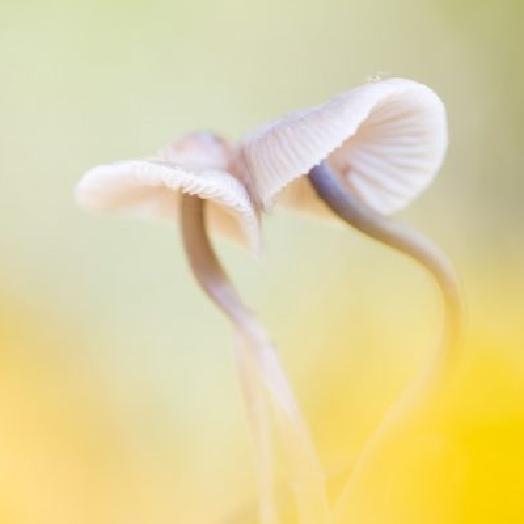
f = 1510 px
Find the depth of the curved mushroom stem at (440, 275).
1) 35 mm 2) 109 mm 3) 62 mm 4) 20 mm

2

